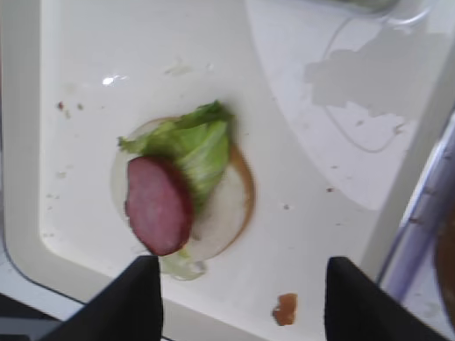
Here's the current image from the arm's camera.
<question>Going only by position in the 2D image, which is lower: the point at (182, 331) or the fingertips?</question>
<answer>The point at (182, 331) is lower in the 2D image.</answer>
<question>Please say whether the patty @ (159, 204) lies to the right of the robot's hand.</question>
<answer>No</answer>
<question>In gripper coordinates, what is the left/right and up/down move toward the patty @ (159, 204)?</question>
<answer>It's 47 millimeters left and 31 millimeters down in the gripper's frame.</answer>
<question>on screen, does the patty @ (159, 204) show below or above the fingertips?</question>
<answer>The patty @ (159, 204) appears above the fingertips in the photo.</answer>
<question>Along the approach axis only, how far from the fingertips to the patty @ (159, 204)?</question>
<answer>Roughly 116 millimeters ahead of the tips.</answer>
